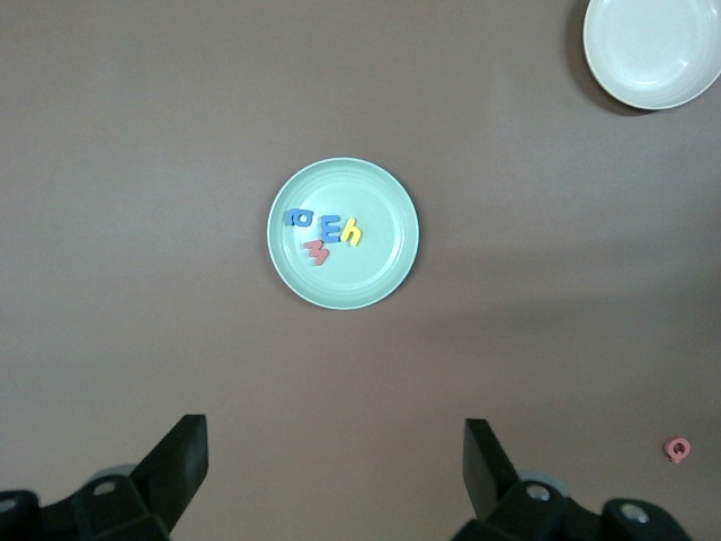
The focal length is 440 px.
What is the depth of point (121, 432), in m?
0.623
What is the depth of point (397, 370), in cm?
62.5
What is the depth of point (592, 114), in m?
0.596
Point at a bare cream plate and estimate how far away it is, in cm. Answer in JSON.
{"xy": [653, 46], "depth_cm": 58.3}
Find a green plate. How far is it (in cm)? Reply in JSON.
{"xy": [379, 197], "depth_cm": 58.9}
